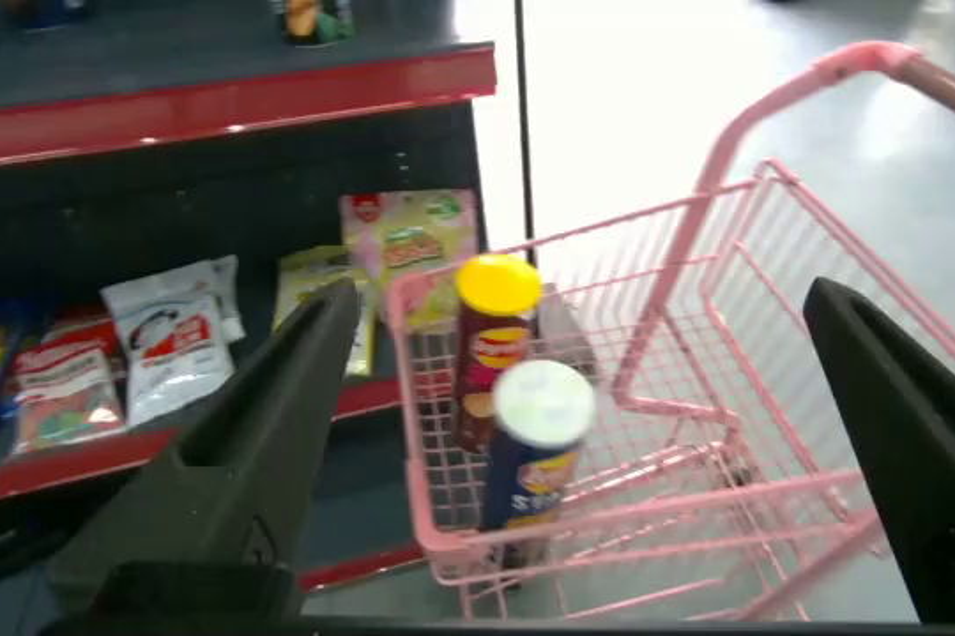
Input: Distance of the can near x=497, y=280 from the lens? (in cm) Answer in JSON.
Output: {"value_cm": 45.0}
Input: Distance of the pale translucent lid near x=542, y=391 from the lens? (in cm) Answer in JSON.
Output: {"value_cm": 37.5}
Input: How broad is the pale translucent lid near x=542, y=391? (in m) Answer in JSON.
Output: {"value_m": 0.064}
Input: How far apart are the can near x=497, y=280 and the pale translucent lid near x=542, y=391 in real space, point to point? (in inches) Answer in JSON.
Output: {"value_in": 4.4}
